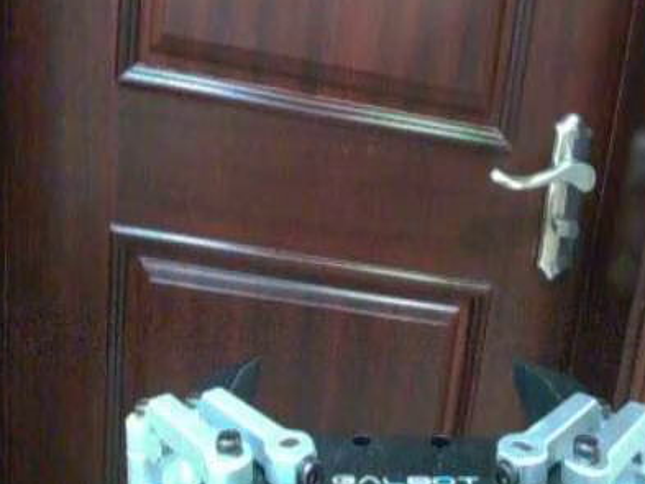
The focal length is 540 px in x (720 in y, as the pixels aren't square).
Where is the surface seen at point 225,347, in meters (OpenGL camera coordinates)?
(-0.119, -0.097, -0.689)

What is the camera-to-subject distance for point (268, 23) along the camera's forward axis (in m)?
0.605

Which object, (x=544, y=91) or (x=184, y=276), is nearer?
(x=544, y=91)

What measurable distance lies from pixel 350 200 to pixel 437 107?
132 millimetres

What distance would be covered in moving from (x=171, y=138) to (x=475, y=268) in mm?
383

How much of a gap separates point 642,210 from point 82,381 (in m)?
0.680

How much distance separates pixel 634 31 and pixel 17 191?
728mm

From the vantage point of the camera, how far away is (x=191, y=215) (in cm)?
65.4

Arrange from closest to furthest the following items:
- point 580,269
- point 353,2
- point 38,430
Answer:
point 353,2 < point 580,269 < point 38,430

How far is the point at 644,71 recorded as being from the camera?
1.861 ft

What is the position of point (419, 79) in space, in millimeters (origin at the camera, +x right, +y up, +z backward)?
(114, 142, -614)

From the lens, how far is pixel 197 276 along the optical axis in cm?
67.1

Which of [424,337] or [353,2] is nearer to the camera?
[353,2]

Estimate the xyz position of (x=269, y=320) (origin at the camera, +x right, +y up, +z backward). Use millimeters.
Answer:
(-63, -72, -681)

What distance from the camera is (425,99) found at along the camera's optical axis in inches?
24.35

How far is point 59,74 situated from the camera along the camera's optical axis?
62.2 cm

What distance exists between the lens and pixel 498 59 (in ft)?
1.991

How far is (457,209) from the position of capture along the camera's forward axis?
25.39 inches

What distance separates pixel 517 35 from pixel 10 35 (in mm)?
571

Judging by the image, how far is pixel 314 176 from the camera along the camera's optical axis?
640mm

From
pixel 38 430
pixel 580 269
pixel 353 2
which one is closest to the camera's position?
pixel 353 2

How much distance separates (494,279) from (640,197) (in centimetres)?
18.1

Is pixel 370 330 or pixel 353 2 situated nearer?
pixel 353 2
